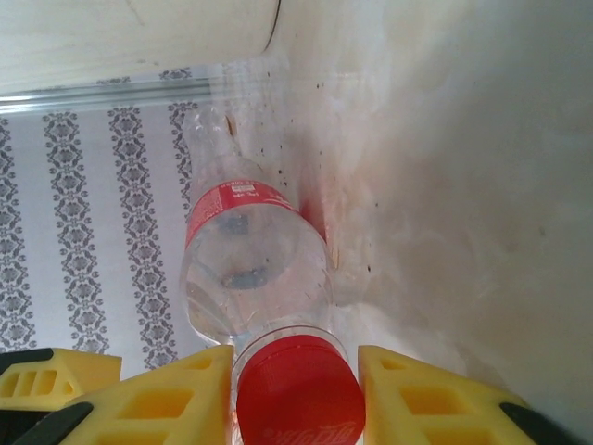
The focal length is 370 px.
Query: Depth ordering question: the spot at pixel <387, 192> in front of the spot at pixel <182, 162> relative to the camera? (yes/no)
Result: yes
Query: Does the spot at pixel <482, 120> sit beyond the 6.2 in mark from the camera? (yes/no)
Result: no
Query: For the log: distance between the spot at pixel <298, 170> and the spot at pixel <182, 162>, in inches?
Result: 28.6 in
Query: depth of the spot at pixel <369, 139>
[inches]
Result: 4.2 in
